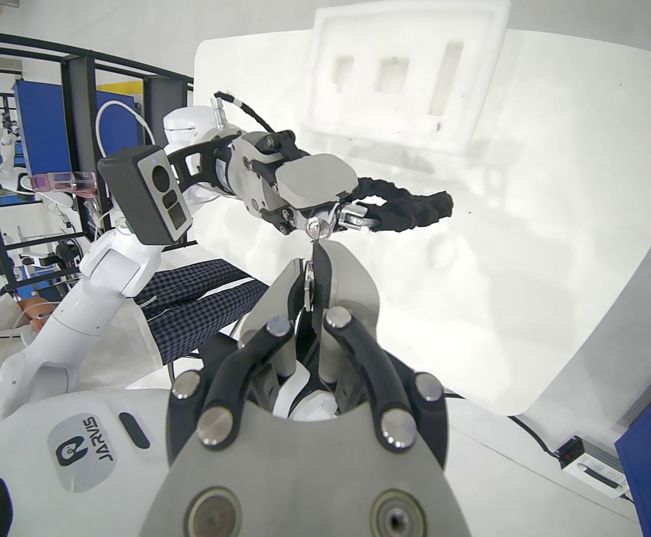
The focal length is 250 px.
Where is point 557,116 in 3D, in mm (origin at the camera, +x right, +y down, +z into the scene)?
(333, -197, 304)

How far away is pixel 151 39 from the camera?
161.9 cm

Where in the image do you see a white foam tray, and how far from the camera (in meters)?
[401, 117], 0.387 meters

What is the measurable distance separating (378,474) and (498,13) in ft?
1.586

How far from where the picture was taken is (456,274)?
432 millimetres

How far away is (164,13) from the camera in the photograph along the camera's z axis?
4.873ft

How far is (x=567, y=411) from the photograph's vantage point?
0.907m

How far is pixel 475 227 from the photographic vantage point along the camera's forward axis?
1.305 feet

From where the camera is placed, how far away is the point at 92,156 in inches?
33.65

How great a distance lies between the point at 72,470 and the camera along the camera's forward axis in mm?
218

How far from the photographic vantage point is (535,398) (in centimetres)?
40.1

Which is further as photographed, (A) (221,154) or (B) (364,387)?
(A) (221,154)

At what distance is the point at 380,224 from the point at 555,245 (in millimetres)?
355

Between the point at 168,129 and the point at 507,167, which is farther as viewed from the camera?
the point at 507,167

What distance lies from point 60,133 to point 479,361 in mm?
1990

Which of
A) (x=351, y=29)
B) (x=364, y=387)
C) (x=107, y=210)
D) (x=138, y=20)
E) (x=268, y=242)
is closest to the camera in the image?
(x=364, y=387)

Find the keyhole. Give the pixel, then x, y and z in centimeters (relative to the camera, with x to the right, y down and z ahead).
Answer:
[319, 228], at (0.0, -1.9, 15.8)

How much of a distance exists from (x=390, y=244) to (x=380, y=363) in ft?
1.439

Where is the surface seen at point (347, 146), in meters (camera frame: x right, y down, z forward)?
(0.058, -0.222, 0.482)
